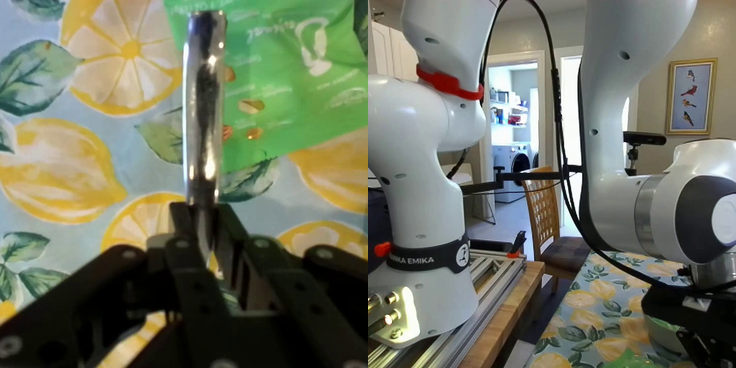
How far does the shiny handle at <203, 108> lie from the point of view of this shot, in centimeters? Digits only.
15.3
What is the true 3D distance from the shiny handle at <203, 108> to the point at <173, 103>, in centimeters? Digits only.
5.2
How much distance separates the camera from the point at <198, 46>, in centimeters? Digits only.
14.7
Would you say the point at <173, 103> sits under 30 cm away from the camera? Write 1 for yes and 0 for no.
1
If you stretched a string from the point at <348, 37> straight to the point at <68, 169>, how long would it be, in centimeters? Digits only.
15.8
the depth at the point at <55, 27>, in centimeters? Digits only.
19.3
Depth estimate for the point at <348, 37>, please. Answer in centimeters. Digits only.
17.8
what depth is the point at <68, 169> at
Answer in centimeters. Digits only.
22.0
